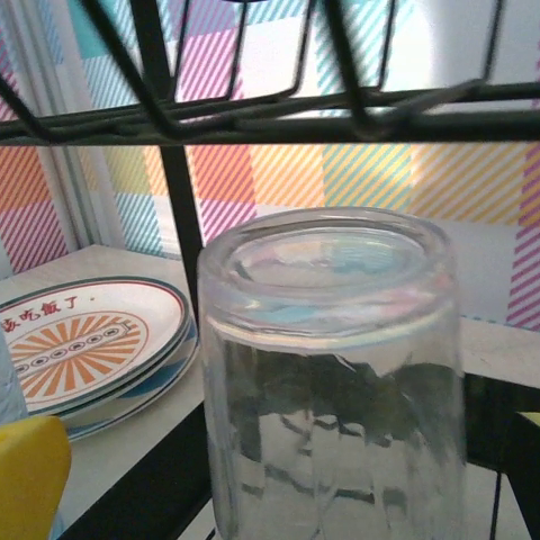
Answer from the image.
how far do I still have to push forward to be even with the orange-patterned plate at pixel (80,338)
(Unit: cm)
24 cm more.
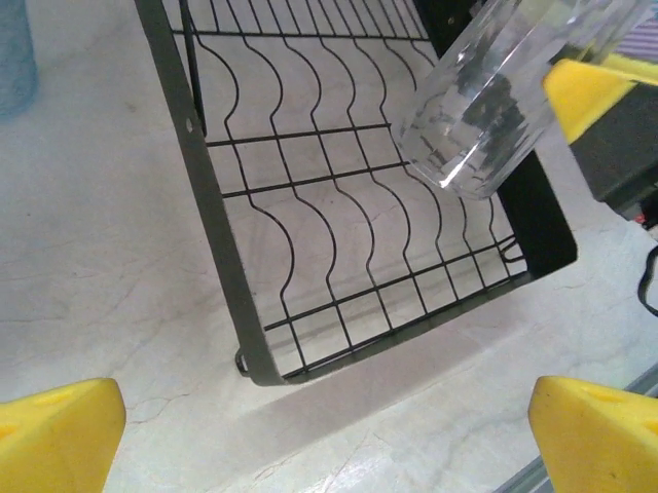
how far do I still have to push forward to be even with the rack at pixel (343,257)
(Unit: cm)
21 cm more.
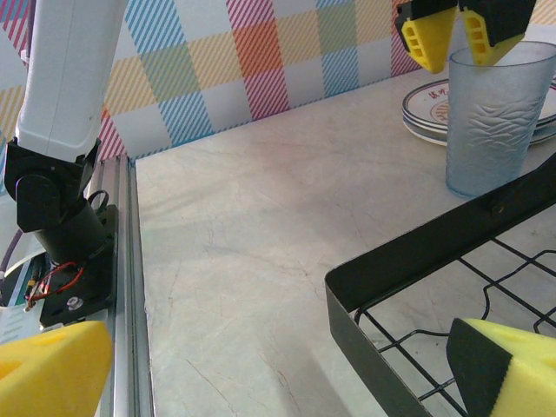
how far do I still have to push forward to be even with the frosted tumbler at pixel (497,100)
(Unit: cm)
23 cm more.
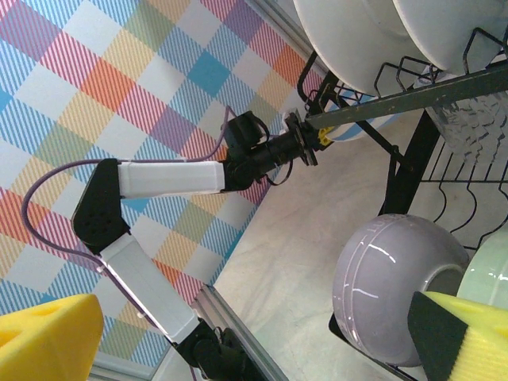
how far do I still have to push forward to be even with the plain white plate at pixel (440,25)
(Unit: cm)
15 cm more.
